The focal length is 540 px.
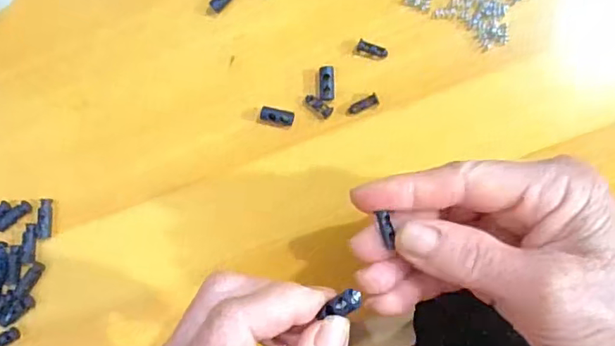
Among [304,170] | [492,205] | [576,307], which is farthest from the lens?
[304,170]

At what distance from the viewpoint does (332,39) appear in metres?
0.304

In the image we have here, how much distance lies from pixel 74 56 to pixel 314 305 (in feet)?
0.733

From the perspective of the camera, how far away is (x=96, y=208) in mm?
318

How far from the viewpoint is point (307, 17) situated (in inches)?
12.09

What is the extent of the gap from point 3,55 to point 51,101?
1.70 inches

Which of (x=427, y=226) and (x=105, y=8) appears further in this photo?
(x=105, y=8)

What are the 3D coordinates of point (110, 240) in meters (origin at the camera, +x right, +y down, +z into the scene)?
(-0.116, 0.040, 0.314)

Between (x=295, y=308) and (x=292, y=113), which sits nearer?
(x=295, y=308)

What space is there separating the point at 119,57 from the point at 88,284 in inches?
5.36

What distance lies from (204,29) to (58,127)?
10.8 cm

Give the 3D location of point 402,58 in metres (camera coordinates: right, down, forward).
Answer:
(0.051, -0.062, 0.299)

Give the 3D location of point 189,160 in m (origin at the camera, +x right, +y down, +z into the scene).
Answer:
(-0.069, -0.007, 0.315)

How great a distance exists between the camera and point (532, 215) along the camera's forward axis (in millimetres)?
214

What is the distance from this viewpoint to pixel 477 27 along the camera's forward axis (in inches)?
11.61

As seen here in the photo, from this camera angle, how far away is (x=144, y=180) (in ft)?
1.039

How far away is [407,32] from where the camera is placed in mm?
300

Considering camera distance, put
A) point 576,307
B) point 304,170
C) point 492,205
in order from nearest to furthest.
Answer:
1. point 576,307
2. point 492,205
3. point 304,170

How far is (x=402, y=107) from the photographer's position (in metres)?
0.297

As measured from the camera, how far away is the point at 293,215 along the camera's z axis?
301mm

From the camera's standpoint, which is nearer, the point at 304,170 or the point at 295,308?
the point at 295,308

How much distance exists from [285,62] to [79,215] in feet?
0.497

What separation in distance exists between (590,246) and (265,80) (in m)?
0.182
